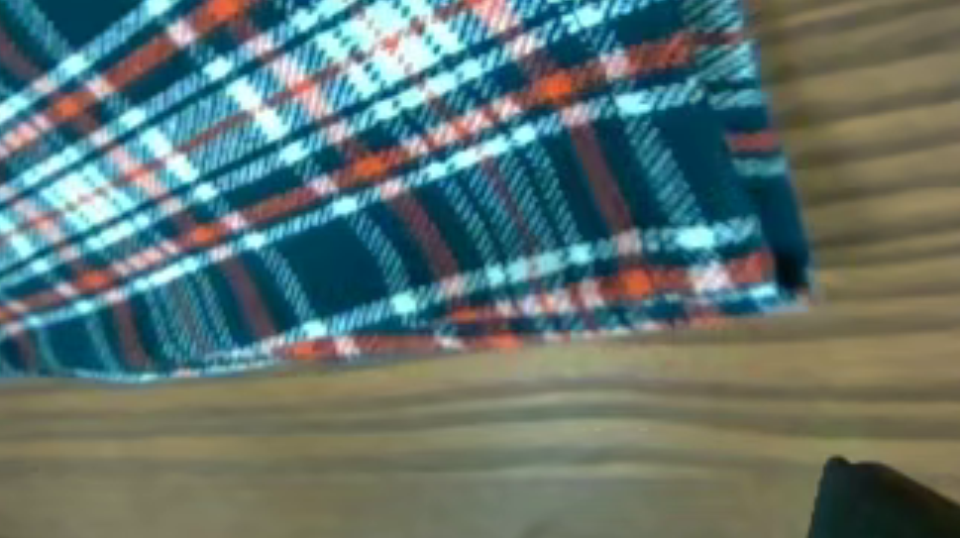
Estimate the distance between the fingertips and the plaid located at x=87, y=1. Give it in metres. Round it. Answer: 0.11 metres
